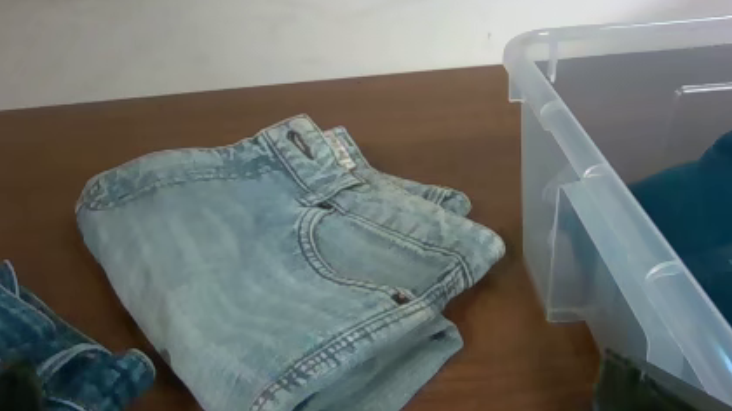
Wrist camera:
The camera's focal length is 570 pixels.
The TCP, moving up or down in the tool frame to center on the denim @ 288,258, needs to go 11.5 cm down.
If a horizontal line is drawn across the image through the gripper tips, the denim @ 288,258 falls above it.
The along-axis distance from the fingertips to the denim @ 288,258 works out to 21.0 cm.
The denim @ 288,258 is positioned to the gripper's left.
